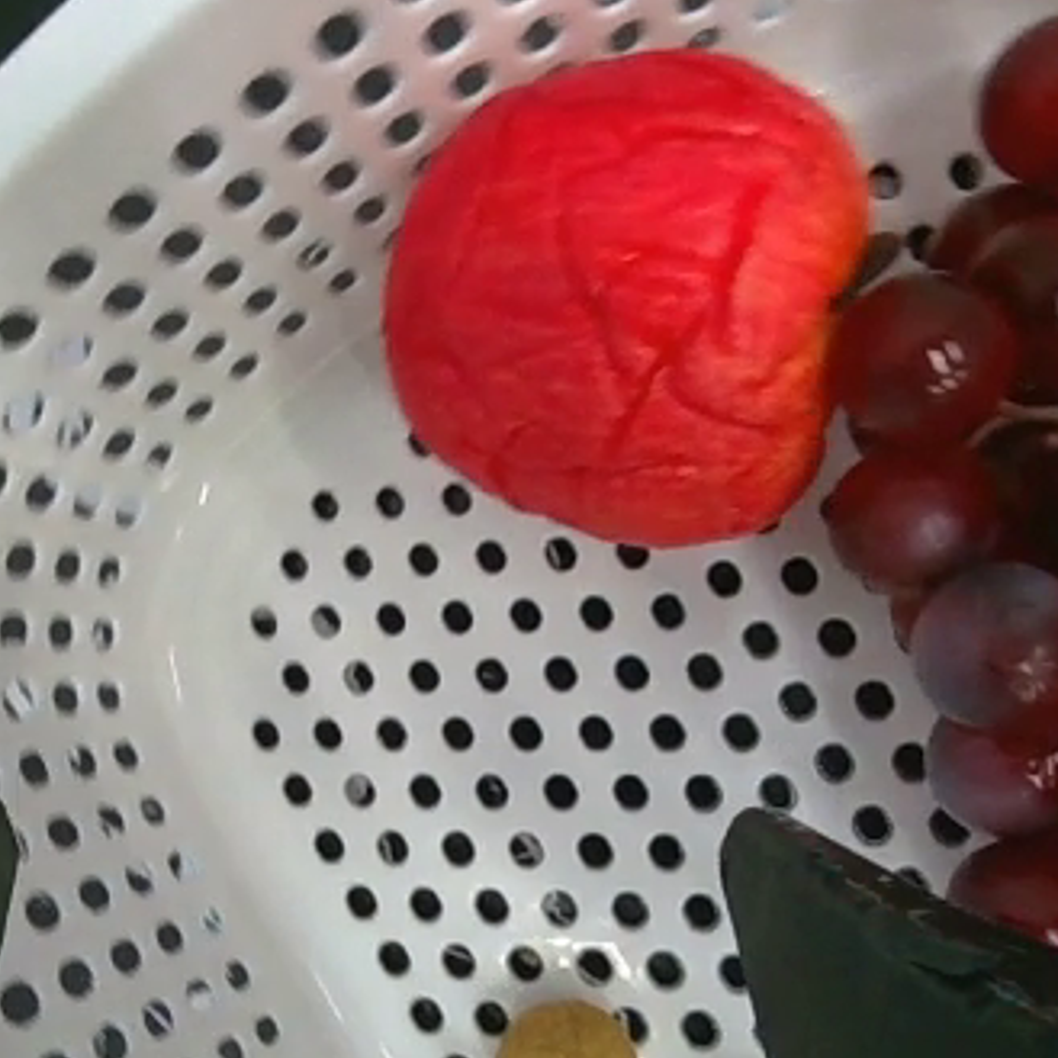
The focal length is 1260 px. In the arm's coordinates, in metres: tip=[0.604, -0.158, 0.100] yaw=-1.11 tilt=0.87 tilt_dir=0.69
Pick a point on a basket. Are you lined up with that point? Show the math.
Basket: pixel (368, 760)
Going straight down, the gripper lands at: (484, 780)
Offset right in the picture ~ -0.022 m
Offset up in the picture ~ 0.003 m
Picture right, in the arm's axes = (cos(yaw), sin(yaw)) = (cos(-1.11), sin(-1.11)) = (0.445, -0.896)
Picture up, in the arm's axes = (-sin(yaw), cos(yaw)) = (0.896, 0.445)
Move = offset right * picture right + offset up * picture up = -0.022 * (0.445, -0.896) + 0.003 * (0.896, 0.445) = (-0.007, 0.021) m
Target = tip + move = (0.604, -0.158) + (-0.007, 0.021) = (0.597, -0.137) m
Distance to move = sqrt((-0.007)**2 + 0.021**2) = 0.022 m
Lined up (within 0.02 m)? 0.022 >= 0.02, so no
